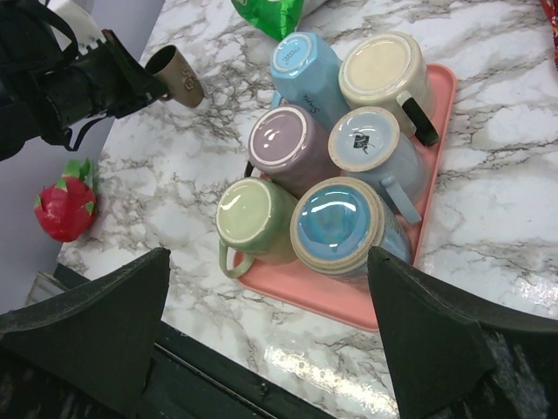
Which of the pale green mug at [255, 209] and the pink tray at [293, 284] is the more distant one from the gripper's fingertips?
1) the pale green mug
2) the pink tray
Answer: 2
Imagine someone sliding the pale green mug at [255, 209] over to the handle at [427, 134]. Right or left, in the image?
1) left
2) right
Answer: 2
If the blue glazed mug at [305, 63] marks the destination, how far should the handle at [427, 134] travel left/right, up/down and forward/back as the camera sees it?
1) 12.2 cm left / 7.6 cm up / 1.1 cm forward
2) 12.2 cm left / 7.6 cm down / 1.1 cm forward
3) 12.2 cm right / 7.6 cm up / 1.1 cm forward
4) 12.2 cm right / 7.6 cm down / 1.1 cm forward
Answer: 1
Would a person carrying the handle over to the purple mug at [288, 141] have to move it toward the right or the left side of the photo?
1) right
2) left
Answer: 2
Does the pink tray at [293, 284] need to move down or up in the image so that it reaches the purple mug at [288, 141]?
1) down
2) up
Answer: 2
